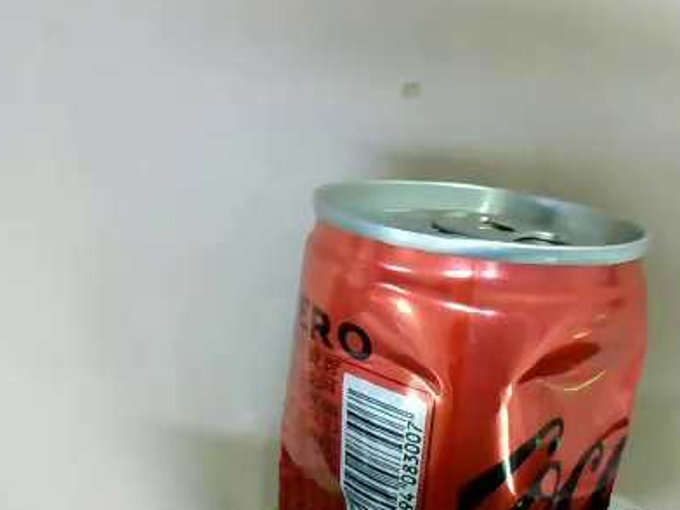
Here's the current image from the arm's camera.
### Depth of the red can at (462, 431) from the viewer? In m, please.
0.082

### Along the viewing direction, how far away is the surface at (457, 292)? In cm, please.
8.0

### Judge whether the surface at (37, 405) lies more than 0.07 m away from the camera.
Yes.

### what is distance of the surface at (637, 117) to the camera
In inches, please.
4.8

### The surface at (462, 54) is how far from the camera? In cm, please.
12.5

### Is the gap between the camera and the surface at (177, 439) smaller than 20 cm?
Yes.

